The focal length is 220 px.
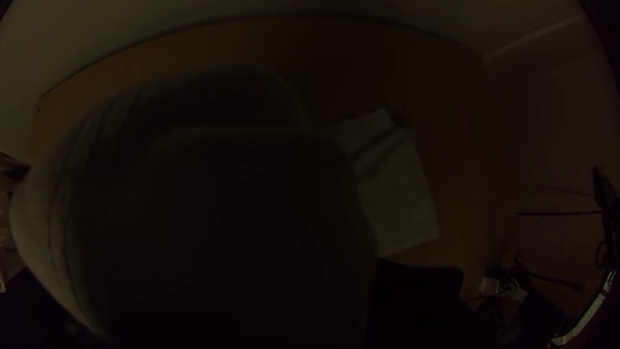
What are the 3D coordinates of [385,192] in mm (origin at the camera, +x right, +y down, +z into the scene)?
(129, 22, 306)

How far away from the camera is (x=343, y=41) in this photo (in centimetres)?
33.1

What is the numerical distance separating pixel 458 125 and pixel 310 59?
0.35m

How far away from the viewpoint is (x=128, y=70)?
9.50 inches

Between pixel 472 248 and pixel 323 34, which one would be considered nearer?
pixel 323 34

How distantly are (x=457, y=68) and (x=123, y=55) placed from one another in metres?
0.73

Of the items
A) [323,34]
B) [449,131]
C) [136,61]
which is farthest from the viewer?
[449,131]

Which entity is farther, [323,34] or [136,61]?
[323,34]

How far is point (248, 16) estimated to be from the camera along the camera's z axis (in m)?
0.30

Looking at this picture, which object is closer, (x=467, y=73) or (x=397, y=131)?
(x=397, y=131)

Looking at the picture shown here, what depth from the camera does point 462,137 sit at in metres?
0.39

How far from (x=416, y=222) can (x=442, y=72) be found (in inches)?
14.05

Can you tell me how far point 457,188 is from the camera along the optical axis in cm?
37.2

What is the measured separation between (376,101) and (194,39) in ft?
1.01

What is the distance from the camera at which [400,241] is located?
321mm

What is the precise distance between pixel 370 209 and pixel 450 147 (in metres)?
0.25

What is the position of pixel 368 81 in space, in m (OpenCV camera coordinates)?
(0.120, -0.159, 0.334)

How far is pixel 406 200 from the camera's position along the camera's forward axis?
31.4 centimetres

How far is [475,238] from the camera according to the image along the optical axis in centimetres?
38.7

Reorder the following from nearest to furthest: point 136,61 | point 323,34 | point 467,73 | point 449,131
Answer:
point 136,61 → point 323,34 → point 449,131 → point 467,73

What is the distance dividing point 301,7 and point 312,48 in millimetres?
104

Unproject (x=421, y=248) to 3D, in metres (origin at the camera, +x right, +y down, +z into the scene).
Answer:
(0.222, 0.127, 0.336)

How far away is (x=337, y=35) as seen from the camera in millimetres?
330
